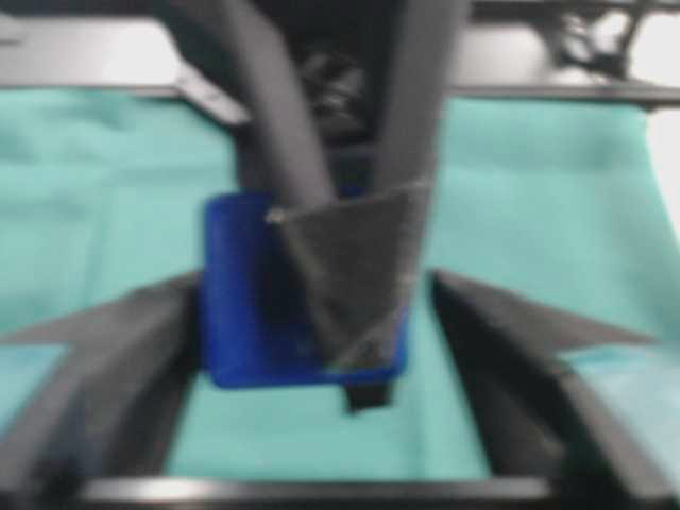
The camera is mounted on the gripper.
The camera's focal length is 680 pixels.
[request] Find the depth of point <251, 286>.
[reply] Roughly 3.9 in.
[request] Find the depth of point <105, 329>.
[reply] Roughly 4.3 in.
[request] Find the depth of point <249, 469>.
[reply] Roughly 16.1 in.
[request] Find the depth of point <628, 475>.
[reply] Roughly 3.4 in.
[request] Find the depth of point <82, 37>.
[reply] Roughly 26.5 in.
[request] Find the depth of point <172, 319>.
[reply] Roughly 4.7 in.
